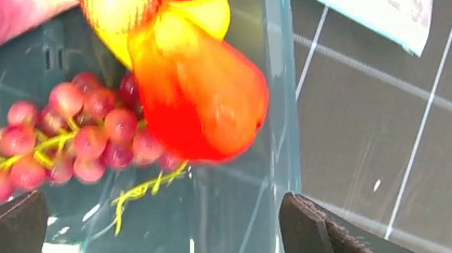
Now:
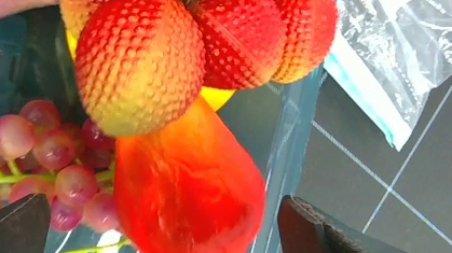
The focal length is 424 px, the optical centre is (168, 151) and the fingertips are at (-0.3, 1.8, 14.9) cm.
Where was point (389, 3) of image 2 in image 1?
out of view
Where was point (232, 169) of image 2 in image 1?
[221, 63]
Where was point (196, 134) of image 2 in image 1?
[186, 37]
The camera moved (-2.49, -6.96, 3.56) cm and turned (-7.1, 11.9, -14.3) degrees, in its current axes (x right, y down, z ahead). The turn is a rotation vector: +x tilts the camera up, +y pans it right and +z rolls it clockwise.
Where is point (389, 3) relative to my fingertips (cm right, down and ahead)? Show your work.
In image 1: out of view, so can't triangulate
Estimated depth ≈ 26.2 cm
Right of the camera ≈ 13.8 cm
Down from the camera ≈ -9.3 cm
Offset = (right, down, depth) - fingertips = (13.8, -9.3, 26.2) - (-0.3, 1.8, 14.9) = (14.1, -11.1, 11.3) cm
Would closing now pinch that exact spot? no
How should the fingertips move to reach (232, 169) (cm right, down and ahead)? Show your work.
In image 1: (221, 63)
Lens distortion: small
With the camera's turn undone = (221, 63) rotated by (7.1, -11.9, 14.3) degrees = (161, 13)
Parallax in y = 13 - 169 = -156 px
Pixels from centre = 13 - 151 = -138 px
Depth = (focal length · move down - pixels from centre · move ahead) / parallax = (424 · (-6.96) - (-138) · 3.56) / (-156) = (-2951.04 - (-491.28)) / (-156) = -2459.76 / (-156) = 15.8 cm
Right of the camera = (x - centre x) · depth / focal length = (232 - 168) · 15.8 / 424 = 2.4 cm
Down from the camera = (y - centre y) · depth / focal length = (169 - 151) · 15.8 / 424 = 0.7 cm
Offset = (right, down, depth) - fingertips = (2.4, 0.7, 15.8) - (-0.3, 1.8, 14.9) = (2.7, -1.1, 0.9) cm
Would closing now pinch that exact spot? maybe
